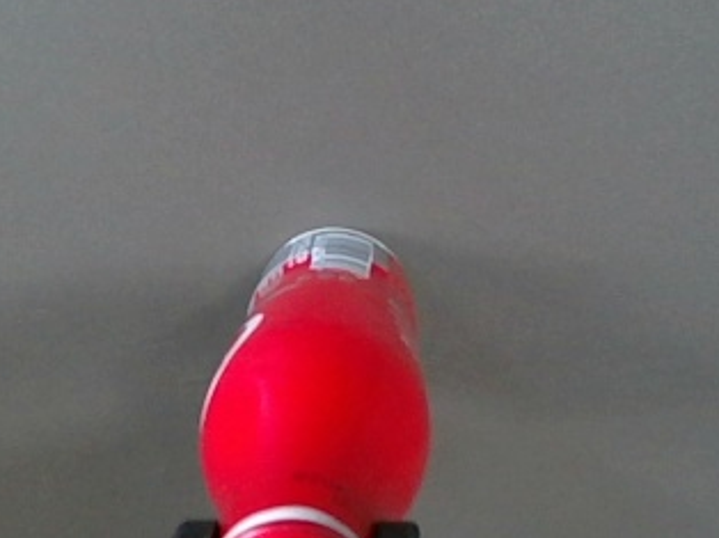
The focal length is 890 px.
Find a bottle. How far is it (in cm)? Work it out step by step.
Location: (317, 417)
Edges: (206, 484), (419, 488)
Size in the image = √((419 − 206)² + (488 − 484)²) = 213 px
Real size ≈ 4.1 cm
Distance = focal length × real size / size in the image = 890 × 4.1 / 213 = 17.1 cm
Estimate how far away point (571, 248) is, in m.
0.295
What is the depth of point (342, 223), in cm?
29.5
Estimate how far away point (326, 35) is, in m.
0.281
